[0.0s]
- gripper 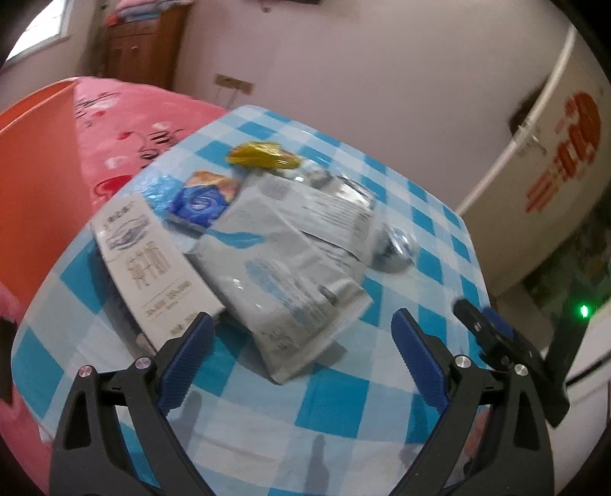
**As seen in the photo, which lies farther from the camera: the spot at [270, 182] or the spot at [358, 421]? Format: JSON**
{"result": "spot at [270, 182]"}

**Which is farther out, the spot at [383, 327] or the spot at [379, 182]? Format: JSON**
{"result": "spot at [379, 182]"}

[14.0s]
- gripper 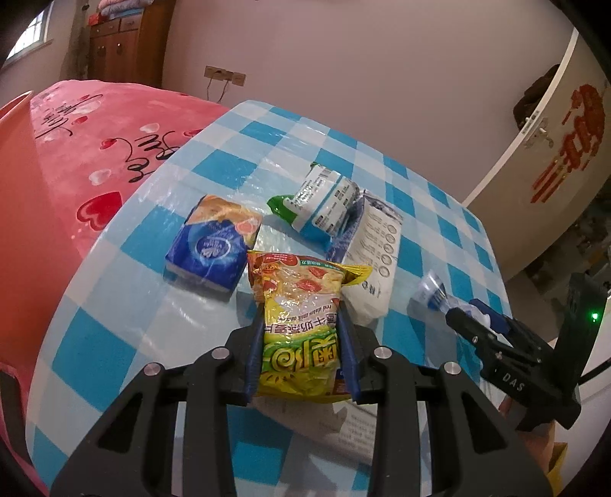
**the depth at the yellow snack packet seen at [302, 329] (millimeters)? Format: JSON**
{"result_mm": 105}

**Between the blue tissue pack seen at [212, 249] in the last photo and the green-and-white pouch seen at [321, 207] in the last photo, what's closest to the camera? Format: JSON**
{"result": "blue tissue pack"}

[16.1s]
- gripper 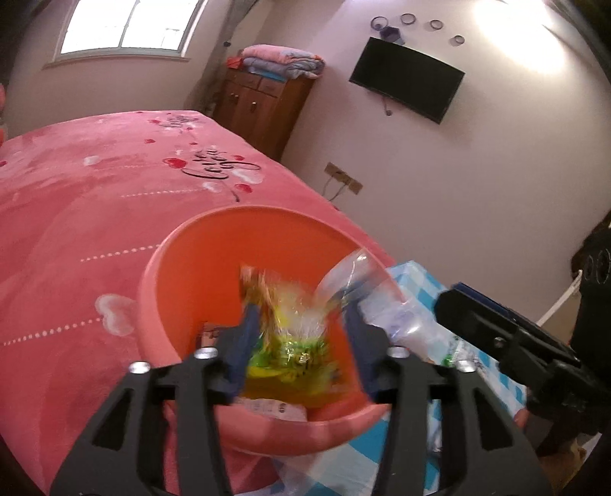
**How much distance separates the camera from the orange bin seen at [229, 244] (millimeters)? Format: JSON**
{"result_mm": 232}

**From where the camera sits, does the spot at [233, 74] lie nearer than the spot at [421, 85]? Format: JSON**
{"result": false}

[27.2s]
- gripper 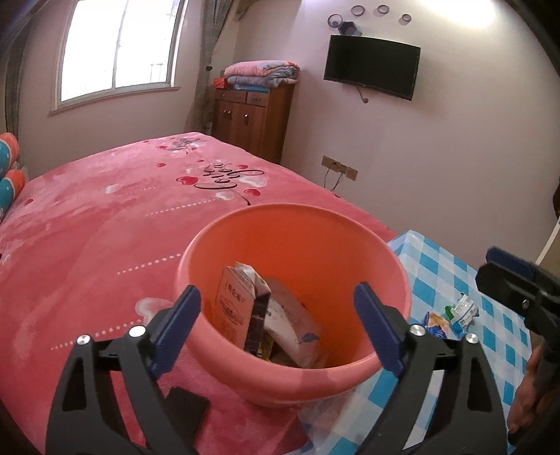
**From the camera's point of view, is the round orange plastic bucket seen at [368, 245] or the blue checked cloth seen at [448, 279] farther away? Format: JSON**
{"result": "blue checked cloth"}

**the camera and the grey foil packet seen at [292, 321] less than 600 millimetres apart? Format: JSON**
{"result": true}

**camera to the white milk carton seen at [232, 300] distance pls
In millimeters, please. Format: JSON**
{"result_mm": 196}

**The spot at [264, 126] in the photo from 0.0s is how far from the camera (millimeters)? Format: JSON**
{"result_mm": 383}

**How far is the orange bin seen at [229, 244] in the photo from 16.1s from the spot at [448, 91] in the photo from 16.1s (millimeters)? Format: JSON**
{"result_mm": 1523}

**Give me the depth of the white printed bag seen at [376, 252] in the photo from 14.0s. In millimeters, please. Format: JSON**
{"result_mm": 203}

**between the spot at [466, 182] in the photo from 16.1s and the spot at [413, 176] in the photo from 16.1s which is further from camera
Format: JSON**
{"result": "spot at [413, 176] in the photo from 16.1s"}

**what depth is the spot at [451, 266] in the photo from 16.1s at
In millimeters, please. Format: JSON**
{"result_mm": 1356}

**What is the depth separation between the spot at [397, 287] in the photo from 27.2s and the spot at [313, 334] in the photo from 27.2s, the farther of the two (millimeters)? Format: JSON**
{"result_mm": 94}

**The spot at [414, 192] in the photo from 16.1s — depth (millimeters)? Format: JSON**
{"result_mm": 1410}

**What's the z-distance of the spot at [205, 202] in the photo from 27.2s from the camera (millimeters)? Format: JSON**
{"result_mm": 665}

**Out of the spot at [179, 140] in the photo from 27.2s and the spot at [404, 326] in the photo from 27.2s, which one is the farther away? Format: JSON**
{"result": "spot at [179, 140] in the photo from 27.2s"}

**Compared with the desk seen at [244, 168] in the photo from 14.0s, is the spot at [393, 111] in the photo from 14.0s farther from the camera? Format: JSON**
{"result": true}

